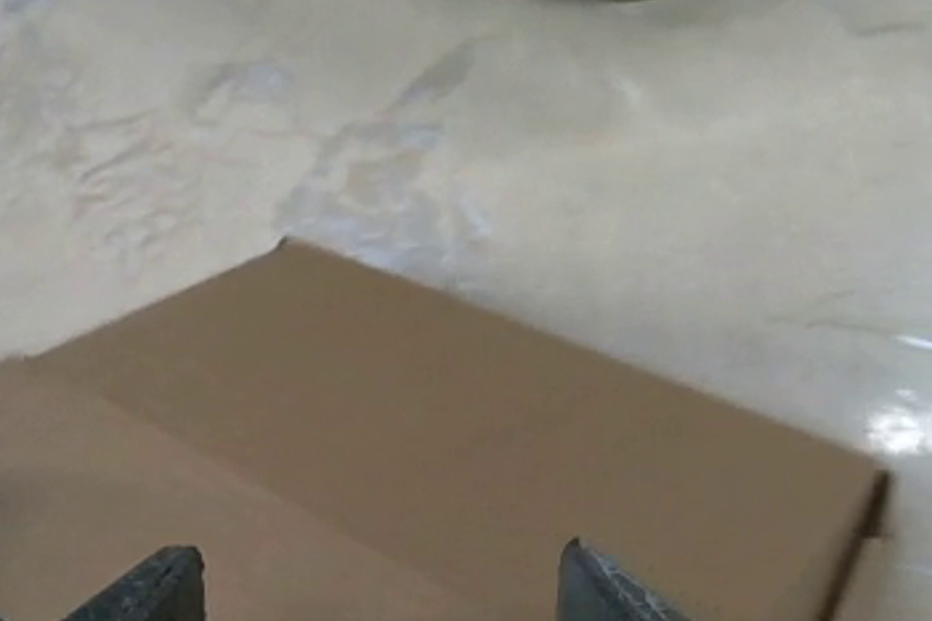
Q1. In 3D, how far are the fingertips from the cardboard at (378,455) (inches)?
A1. 3.3

